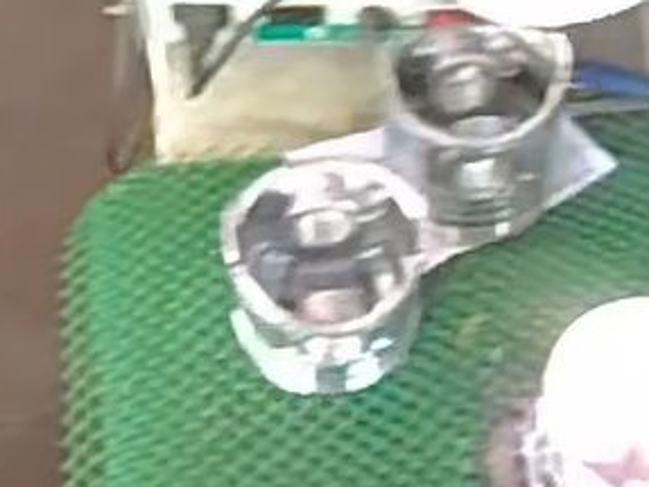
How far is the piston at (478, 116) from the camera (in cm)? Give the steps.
Edges: (474, 17), (474, 245)
True span ≈ 11.7 cm
Apparent span = 245 − 17 = 228 px
Focal length ≈ 1440 px
Depth = focal length × true span / apparent span = 1440 × 11.7 / 228 = 73.9 cm
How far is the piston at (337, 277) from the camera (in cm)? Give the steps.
Edges: (328, 157), (328, 397)
True span ≈ 11.3 cm
Apparent span = 397 − 157 = 240 px
Depth = focal length × true span / apparent span = 1440 × 11.3 / 240 = 67.8 cm
